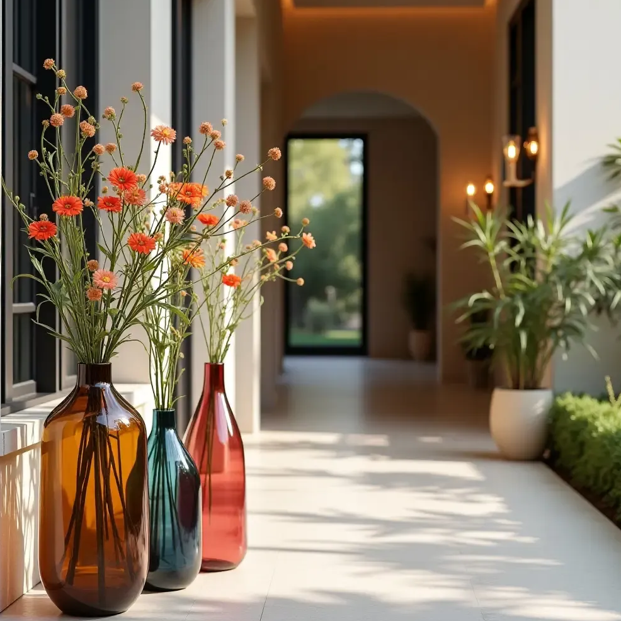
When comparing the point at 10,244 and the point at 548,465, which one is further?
the point at 548,465

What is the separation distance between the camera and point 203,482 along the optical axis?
9.34 ft

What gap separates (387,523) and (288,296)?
10.9 metres

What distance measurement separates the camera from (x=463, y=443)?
5882mm

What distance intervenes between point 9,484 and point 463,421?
4982mm

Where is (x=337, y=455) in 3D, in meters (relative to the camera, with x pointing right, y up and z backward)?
(0.16, -0.85, -5.39)

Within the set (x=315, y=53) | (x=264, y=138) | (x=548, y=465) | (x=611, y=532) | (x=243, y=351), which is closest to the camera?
(x=611, y=532)

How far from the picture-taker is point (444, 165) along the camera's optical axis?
33.3 ft

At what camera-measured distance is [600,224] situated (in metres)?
5.73

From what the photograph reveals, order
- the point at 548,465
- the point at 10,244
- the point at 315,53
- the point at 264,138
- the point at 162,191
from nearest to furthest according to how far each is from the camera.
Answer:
1. the point at 162,191
2. the point at 10,244
3. the point at 548,465
4. the point at 264,138
5. the point at 315,53

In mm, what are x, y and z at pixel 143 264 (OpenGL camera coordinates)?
(-431, 118, -2385)

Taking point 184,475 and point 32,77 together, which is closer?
point 184,475

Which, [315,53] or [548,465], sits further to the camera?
[315,53]

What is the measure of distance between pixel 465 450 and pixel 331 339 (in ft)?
28.8

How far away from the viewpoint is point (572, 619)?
2502mm

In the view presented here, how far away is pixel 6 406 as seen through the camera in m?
2.80

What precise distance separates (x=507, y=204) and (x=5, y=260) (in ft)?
20.2

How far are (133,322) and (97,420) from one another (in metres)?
0.27

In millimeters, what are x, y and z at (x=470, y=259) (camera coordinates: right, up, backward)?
(1769, 560, -10235)

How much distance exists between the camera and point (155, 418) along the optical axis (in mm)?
2640

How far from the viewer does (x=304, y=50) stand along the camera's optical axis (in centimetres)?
1008

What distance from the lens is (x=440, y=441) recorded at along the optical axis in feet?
19.5

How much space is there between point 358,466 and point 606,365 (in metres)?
1.77
